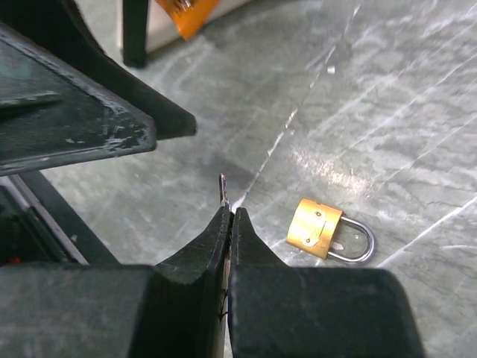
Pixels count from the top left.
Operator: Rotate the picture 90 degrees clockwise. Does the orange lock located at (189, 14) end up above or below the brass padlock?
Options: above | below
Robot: above
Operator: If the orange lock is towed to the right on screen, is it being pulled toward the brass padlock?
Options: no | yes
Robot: yes
